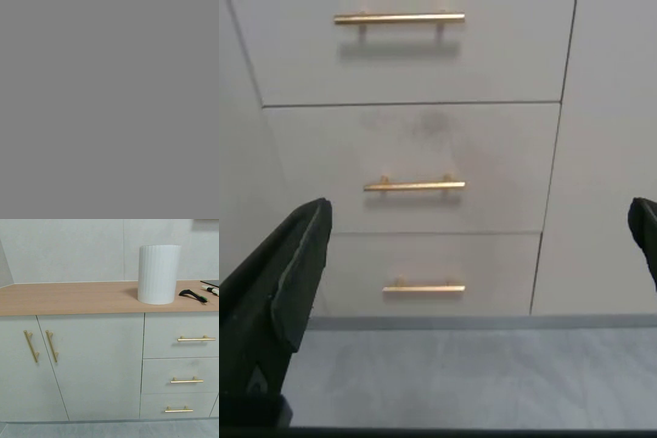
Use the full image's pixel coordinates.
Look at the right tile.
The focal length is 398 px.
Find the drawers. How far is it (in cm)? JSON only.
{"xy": [412, 158], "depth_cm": 60.2}
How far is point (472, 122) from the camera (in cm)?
56.7
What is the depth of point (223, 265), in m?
0.748
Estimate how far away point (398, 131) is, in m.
0.573
